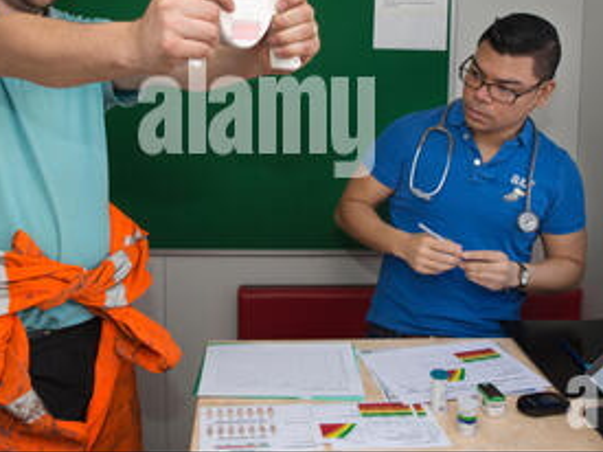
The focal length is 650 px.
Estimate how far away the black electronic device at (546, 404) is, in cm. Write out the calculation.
Opposite edges: (516, 406), (569, 402)
Physical span ≈ 9.8 cm
Span in pixels = √((569 - 516)² + (406 - 402)²) = 53 px
Depth = focal length × physical span / span in pixels = 650 × 9.8 / 53 = 120.2 cm
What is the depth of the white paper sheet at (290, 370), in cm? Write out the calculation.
Opposite edges: (200, 370), (360, 370)
Physical span ≈ 33.6 cm
Span in pixels = 360 - 200 = 160 px
Depth = focal length × physical span / span in pixels = 650 × 33.6 / 160 = 136.5 cm
